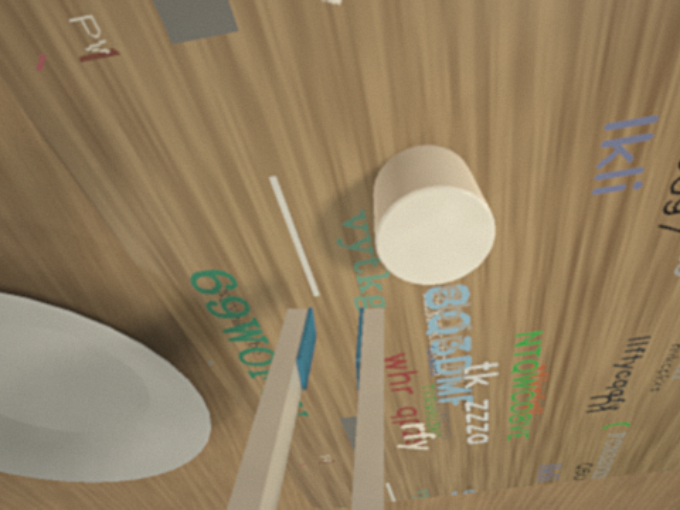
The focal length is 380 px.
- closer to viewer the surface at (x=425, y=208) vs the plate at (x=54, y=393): surface at (x=425, y=208)
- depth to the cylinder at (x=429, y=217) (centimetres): 12.9
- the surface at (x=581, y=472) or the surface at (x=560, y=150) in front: surface at (x=560, y=150)
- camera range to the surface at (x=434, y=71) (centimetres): 13.5
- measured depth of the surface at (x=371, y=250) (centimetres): 18.6
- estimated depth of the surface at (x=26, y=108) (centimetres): 15.6
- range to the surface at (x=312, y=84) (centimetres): 14.2
